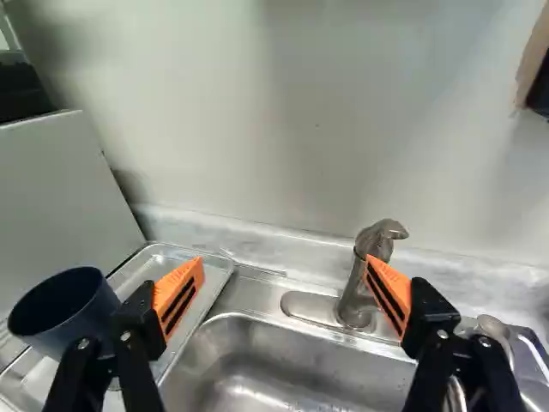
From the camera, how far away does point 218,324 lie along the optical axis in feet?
1.20

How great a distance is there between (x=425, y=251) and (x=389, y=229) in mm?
186

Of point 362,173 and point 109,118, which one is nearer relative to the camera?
point 362,173

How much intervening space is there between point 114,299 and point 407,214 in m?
0.44

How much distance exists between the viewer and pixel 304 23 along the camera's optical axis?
0.25 metres

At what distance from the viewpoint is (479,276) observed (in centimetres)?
34.3

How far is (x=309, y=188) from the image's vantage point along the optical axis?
0.37m

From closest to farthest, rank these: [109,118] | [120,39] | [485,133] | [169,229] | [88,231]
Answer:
[485,133] < [120,39] < [88,231] < [109,118] < [169,229]

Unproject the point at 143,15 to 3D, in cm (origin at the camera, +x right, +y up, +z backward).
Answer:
(-20.0, 28.9, -28.5)

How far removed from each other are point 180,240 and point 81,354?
431 millimetres

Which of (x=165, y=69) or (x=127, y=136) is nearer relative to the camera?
(x=165, y=69)

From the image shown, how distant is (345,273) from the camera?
0.42m

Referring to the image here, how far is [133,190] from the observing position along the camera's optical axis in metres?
0.49

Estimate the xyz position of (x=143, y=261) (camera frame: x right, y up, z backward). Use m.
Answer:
(-0.316, -0.107, -0.467)

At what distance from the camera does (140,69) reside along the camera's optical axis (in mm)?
331

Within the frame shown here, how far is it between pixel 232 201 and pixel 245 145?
12.7cm

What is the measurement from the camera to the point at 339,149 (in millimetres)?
319

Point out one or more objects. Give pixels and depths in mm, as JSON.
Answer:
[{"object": "faucet", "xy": [358, 283], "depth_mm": 287}, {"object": "tray", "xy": [208, 268], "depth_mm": 457}, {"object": "cup", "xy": [62, 311], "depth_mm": 241}]
